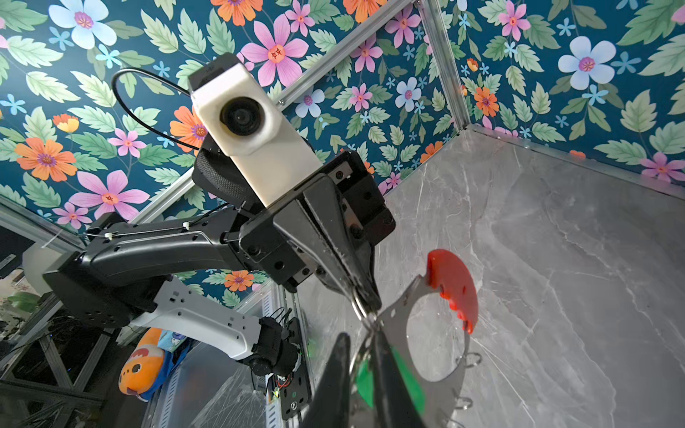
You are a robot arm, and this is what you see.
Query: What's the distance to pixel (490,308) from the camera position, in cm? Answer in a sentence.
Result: The camera is separated from pixel (490,308) by 43 centimeters.
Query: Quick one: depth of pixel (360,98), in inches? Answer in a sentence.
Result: The distance from the camera to pixel (360,98) is 27 inches.
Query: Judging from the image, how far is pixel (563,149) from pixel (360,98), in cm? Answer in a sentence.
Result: The distance of pixel (563,149) from pixel (360,98) is about 51 centimeters.
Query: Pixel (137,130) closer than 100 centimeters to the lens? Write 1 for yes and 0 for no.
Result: 1
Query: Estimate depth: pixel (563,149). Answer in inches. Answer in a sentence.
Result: From the lens, pixel (563,149) is about 22 inches away.
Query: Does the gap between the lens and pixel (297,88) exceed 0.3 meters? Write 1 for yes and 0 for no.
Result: 1
